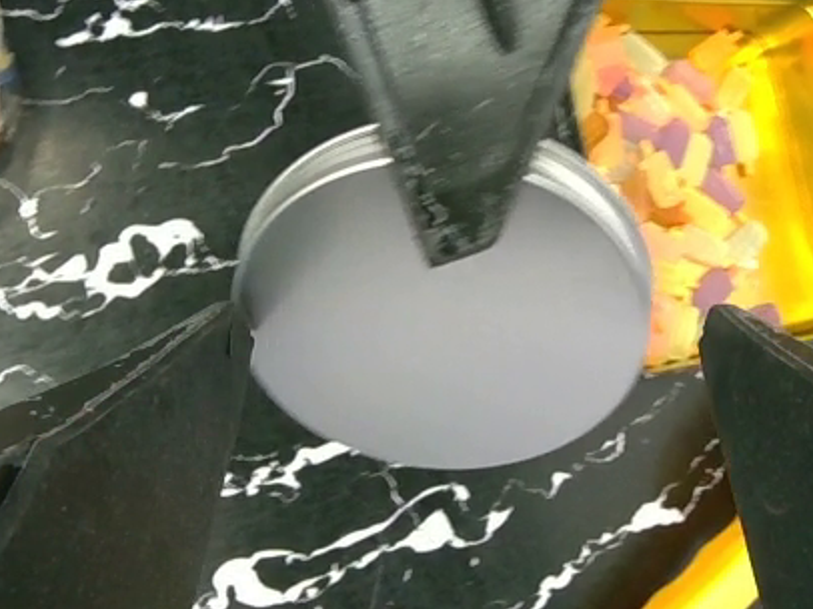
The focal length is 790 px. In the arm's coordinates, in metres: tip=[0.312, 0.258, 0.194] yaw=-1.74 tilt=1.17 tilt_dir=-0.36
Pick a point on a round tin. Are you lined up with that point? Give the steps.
Round tin: at (481, 361)
Spot straight below the gripper: (473, 323)
Error right in the image ≈ 0.002 m
Error up in the image ≈ -0.007 m
Image right, in the arm's axes = (cos(yaw), sin(yaw)) = (cos(-1.74), sin(-1.74)) = (-0.168, -0.986)
Image up, in the arm's axes = (-sin(yaw), cos(yaw)) = (0.986, -0.168)
Move = error right × image right + error up × image up = 0.002 × (-0.168, -0.986) + (-0.007) × (0.986, -0.168) = (-0.007, -0.001) m
Target = tip + move = (0.312, 0.258) + (-0.007, -0.001) = (0.305, 0.257) m
Distance to move = √((-0.007)² + (-0.001)²) = 0.007 m
Lined up (within 0.02 m)? 0.007 < 0.02, so yes
